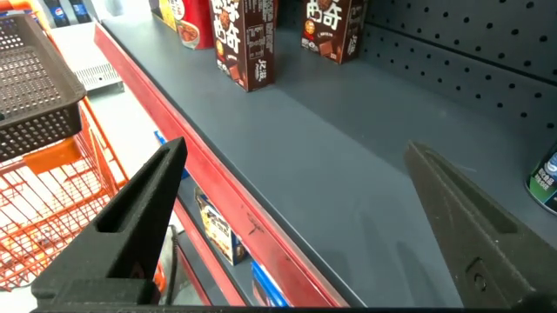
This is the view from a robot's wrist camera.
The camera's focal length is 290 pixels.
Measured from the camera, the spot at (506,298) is 2.7 inches away.
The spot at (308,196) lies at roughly 10.3 inches from the camera.
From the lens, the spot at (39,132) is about 18.5 inches away.
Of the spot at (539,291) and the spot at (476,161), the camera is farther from the spot at (476,161).
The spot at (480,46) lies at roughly 12.8 inches from the camera.
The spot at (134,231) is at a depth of 3.0 inches.
